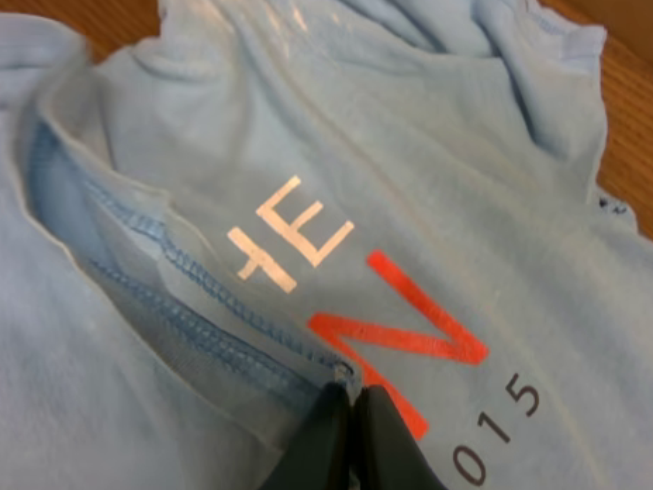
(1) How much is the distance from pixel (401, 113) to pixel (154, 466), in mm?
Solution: Approximately 160 millimetres.
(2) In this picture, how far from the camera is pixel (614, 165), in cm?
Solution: Approximately 21.0 centimetres.
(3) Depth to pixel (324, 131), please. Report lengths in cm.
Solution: Approximately 18.2 centimetres.
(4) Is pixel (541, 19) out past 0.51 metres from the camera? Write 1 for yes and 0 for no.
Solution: 0
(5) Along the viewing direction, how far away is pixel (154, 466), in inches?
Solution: Approximately 5.6 inches.
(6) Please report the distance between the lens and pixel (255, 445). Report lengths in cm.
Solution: Approximately 14.3 centimetres.
